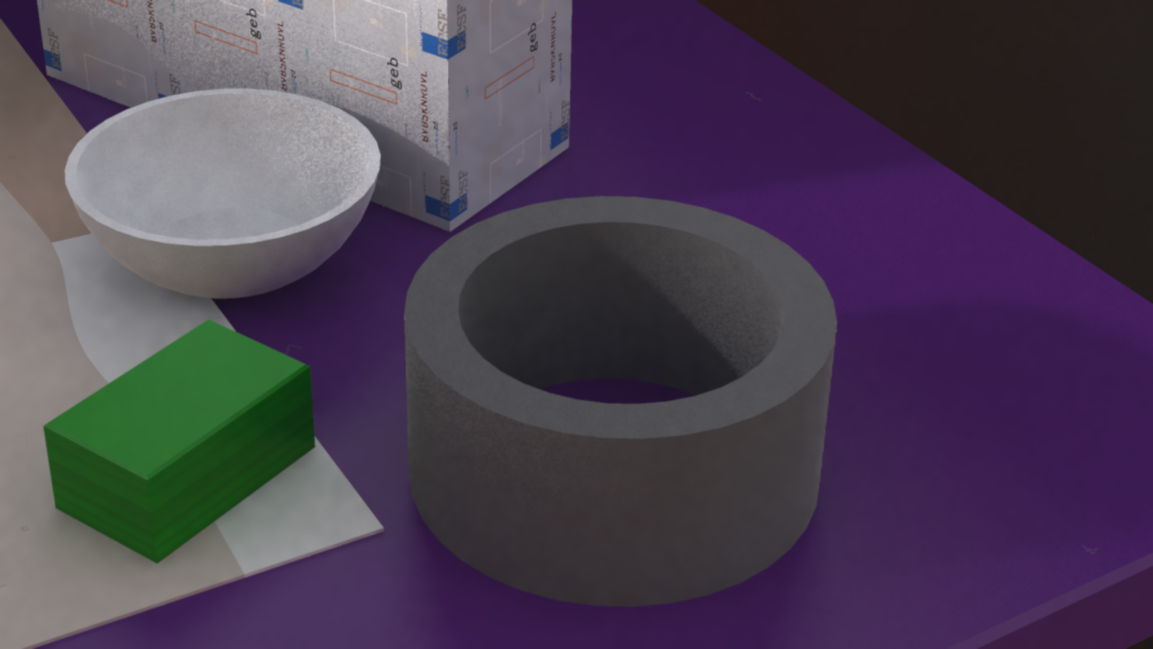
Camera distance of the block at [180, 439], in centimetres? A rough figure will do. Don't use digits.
forty-nine centimetres

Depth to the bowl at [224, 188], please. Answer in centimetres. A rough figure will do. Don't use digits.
sixty-one centimetres

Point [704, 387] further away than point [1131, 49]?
no

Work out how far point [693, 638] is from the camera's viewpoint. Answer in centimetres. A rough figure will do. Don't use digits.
forty-eight centimetres

